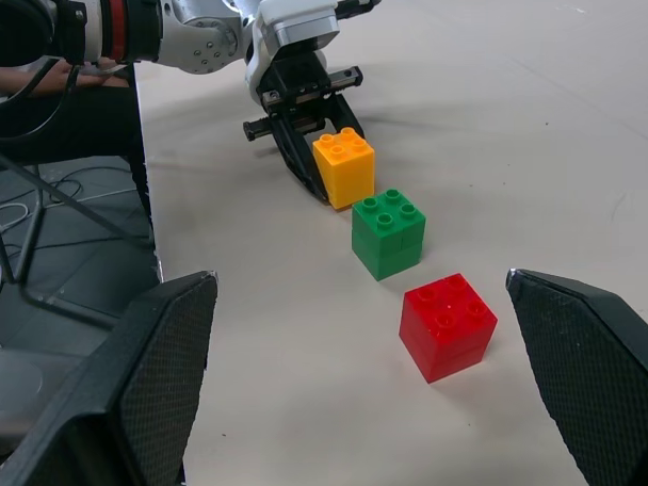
### Range to pixel (438, 465)? Answer in mm. No need to be exact. Number only.
173

### Work out how far pixel (340, 148) is from the camera's viewpoint. Answer in mm. No need to be exact. Number only.
264

### What's the z-distance of pixel (403, 359) from the camera? Answer in mm. No need to be exact. Number only.
209

### Distance from pixel (403, 359) to pixel (180, 194)? Answer in mm. No need to be exact. Number only.
200

